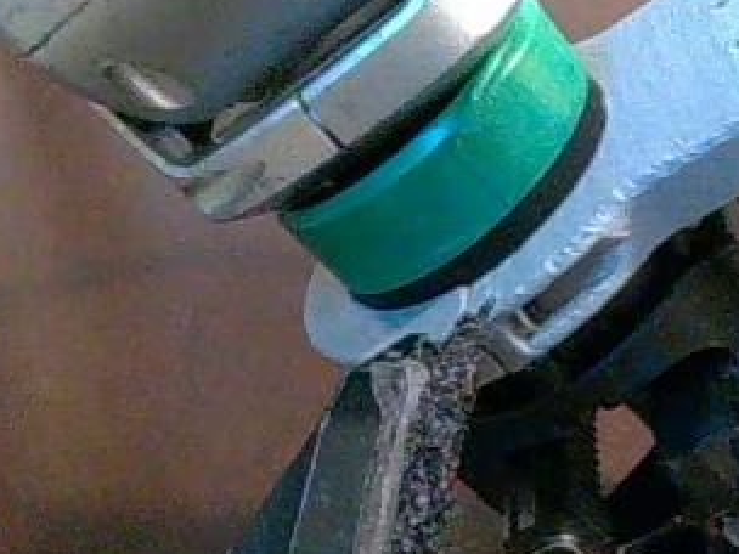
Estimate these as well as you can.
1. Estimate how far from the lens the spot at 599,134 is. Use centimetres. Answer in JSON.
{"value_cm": 12.8}
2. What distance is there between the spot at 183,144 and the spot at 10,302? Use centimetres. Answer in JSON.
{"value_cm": 17.7}
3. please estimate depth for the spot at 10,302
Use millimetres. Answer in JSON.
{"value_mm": 290}
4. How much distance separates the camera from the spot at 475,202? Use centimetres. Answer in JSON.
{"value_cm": 12.4}
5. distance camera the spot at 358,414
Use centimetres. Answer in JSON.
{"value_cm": 8.8}
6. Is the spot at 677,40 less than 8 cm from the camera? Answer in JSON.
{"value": false}
